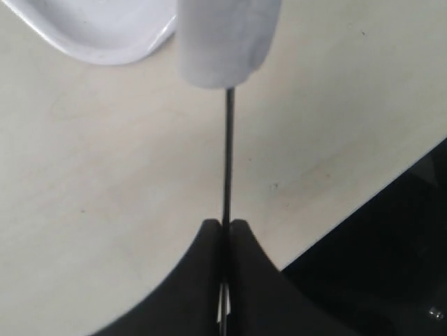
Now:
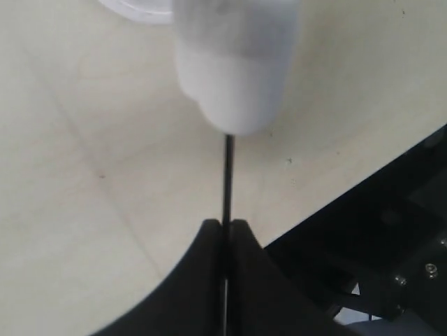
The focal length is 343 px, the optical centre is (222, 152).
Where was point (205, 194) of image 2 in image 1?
[192, 222]
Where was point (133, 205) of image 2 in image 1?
[119, 236]
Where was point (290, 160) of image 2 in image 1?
[276, 185]
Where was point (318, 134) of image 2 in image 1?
[302, 155]
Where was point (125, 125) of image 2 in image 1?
[103, 158]
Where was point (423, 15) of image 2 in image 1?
[387, 34]
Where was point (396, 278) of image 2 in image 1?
[429, 310]
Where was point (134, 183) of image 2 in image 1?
[117, 213]
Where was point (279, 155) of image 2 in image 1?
[264, 179]
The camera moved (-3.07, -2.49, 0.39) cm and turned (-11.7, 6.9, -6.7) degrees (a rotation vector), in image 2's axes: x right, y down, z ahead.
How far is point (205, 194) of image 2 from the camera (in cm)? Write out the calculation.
Match in image 1: (192, 222)
Lens distortion: small
Corrected for the turn = (192, 222) rotated by (11.7, -6.9, 6.7) degrees = (147, 145)
Shift in x = 147 - 205 = -58 px
Pixels from centre = 147 - 222 = -75 px
Depth = (focal length * move right - pixels from centre * move ahead) / shift = (343 * (-3.07) - (-75) * 0.39) / (-58) = (-1053.01 - (-29.25)) / (-58) = -1023.76 / (-58) = 17.7 cm
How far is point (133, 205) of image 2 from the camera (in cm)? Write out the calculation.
Match in image 1: (119, 236)
Lens distortion: small
Corrected for the turn = (119, 236) rotated by (11.7, -6.9, 6.7) degrees = (70, 151)
Shift in x = 70 - 133 = -63 px
Pixels from centre = 70 - 222 = -152 px
Depth = (focal length * move right - pixels from centre * move ahead) / shift = (343 * (-3.07) - (-152) * 0.39) / (-63) = (-1053.01 - (-59.28)) / (-63) = -993.73 / (-63) = 15.8 cm
